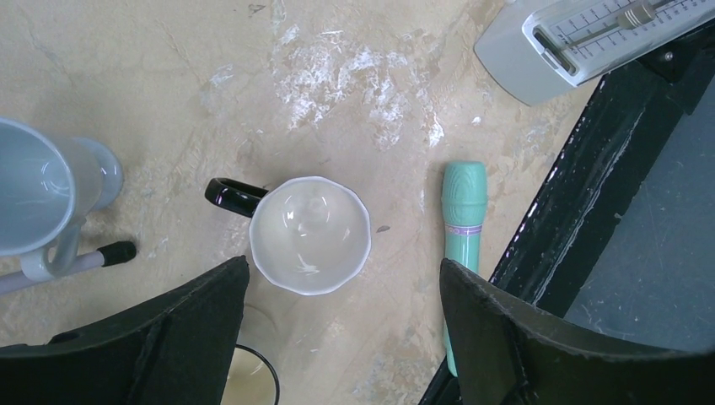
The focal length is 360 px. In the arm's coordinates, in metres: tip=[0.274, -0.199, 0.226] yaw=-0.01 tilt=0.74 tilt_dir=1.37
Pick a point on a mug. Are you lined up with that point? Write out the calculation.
Mug: at (301, 202)
Spot straight below the gripper: (315, 205)
Offset right in the picture: about -0.015 m
Offset up in the picture: about 0.013 m
Picture right, in the arm's axes = (cos(yaw), sin(yaw)) = (cos(-0.01), sin(-0.01)) = (1.000, -0.010)
Picture up, in the arm's axes = (-sin(yaw), cos(yaw)) = (0.010, 1.000)
Move = offset right * picture right + offset up * picture up = -0.015 * (1.000, -0.010) + 0.013 * (0.010, 1.000) = (-0.015, 0.013) m
Target = tip + move = (0.274, -0.199) + (-0.015, 0.013) = (0.259, -0.186) m
Distance to move = sqrt((-0.015)^2 + 0.013^2) = 0.01985 m
Lined up (within 0.02 m)? 0.01985 < 0.02, so yes
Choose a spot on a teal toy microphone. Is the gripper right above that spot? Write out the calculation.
Teal toy microphone: at (465, 173)
Spot straight below the gripper: (315, 205)
Offset right in the picture: about 0.139 m
Offset up in the picture: about 0.032 m
Picture right, in the arm's axes = (cos(yaw), sin(yaw)) = (cos(-0.01), sin(-0.01)) = (1.000, -0.010)
Picture up, in the arm's axes = (-sin(yaw), cos(yaw)) = (0.010, 1.000)
Move = offset right * picture right + offset up * picture up = 0.139 * (1.000, -0.010) + 0.032 * (0.010, 1.000) = (0.139, 0.031) m
Target = tip + move = (0.274, -0.199) + (0.139, 0.031) = (0.413, -0.168) m
Distance to move = sqrt(0.139^2 + 0.031^2) = 0.142 m
Lined up (within 0.02 m)? 0.142 >= 0.02, so no
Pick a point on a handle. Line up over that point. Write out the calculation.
Handle: at (234, 196)
Spot straight below the gripper: (315, 205)
Offset right in the picture: about -0.060 m
Offset up in the picture: about 0.018 m
Picture right, in the arm's axes = (cos(yaw), sin(yaw)) = (cos(-0.01), sin(-0.01)) = (1.000, -0.010)
Picture up, in the arm's axes = (-sin(yaw), cos(yaw)) = (0.010, 1.000)
Move = offset right * picture right + offset up * picture up = -0.060 * (1.000, -0.010) + 0.018 * (0.010, 1.000) = (-0.060, 0.019) m
Target = tip + move = (0.274, -0.199) + (-0.060, 0.019) = (0.214, -0.180) m
Distance to move = sqrt((-0.060)^2 + 0.019^2) = 0.063 m
Already lined up (within 0.02 m)? 0.063 >= 0.02, so no
